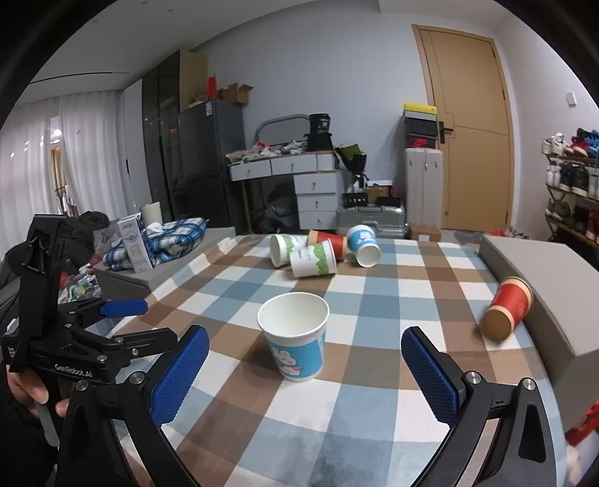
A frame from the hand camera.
- Estimate the camera's range to the point at (421,278).
(A) 40.3 centimetres (B) 86.9 centimetres (C) 59.2 centimetres (D) 127.6 centimetres
- A
- Depth-wise, the point at (237,76) or the point at (300,425): which comes first?
(A) the point at (237,76) (B) the point at (300,425)
- B
- Check whether the distance from the camera to the point at (135,318) is below 50 centimetres.
(A) Yes (B) No
- A
- Does the gap between the lens and the point at (425,384) exceed 5 centimetres?
(A) Yes (B) No
- A
- Between the point at (422,368) and the point at (333,64), what's closest to the camera?
(A) the point at (422,368) (B) the point at (333,64)
- A
- What is the Euclidean distance between the point at (422,368) and the point at (135,318)?
(A) 22.5 centimetres (B) 45.4 centimetres
- B
- For the log: distance between the point at (425,384) and the point at (421,278)?
(A) 21.1 centimetres (B) 36.9 centimetres
- B
